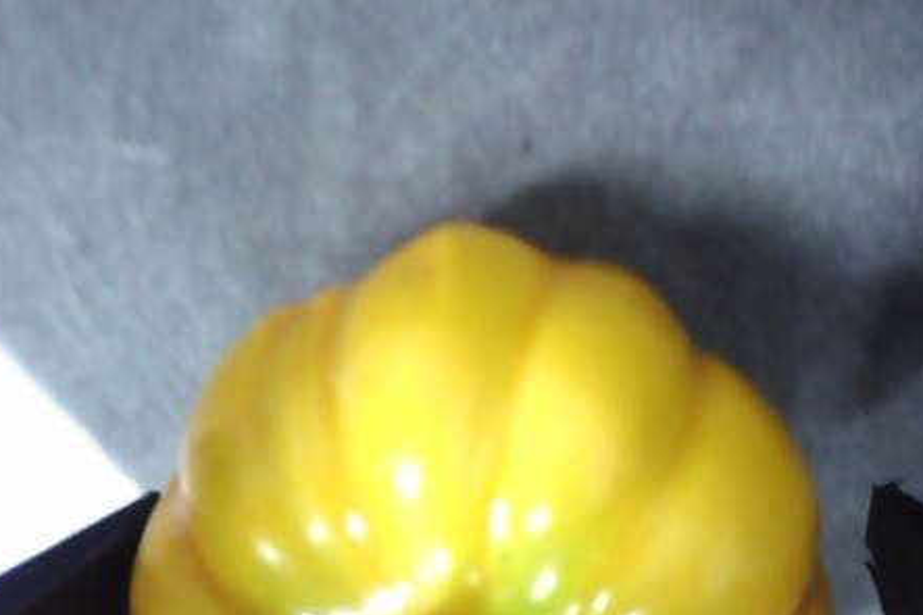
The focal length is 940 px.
In end-effector coordinates, the vertical delta from the gripper's pointing axis to the pumpkin at <484, 509> is 2.2 centimeters up.
In the left-right direction, the pumpkin at <484, 509> is displaced from the claw by 0.4 centimeters to the left.
